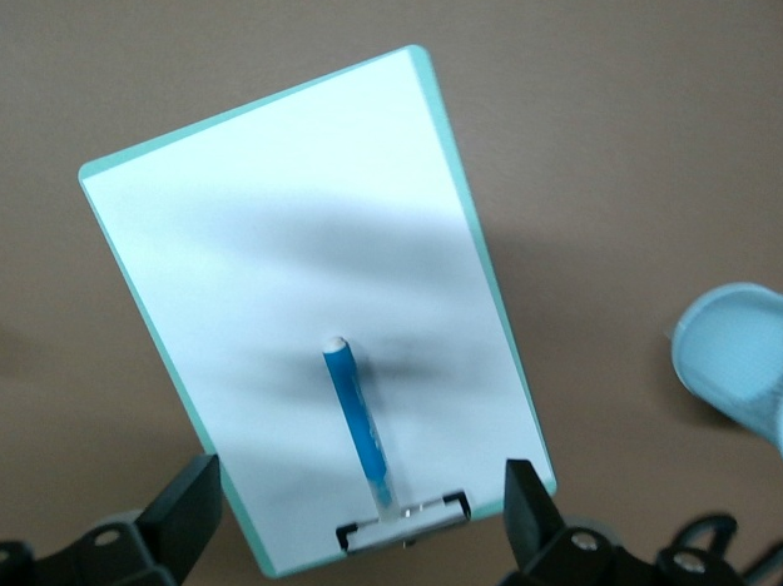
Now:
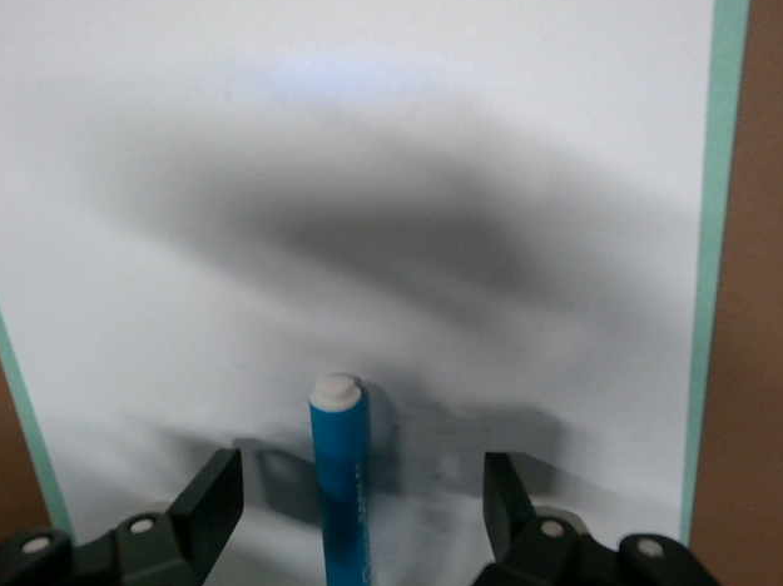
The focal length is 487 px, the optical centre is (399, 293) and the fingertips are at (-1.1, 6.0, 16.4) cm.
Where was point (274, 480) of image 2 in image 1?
[310, 381]
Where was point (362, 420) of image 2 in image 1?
[349, 353]
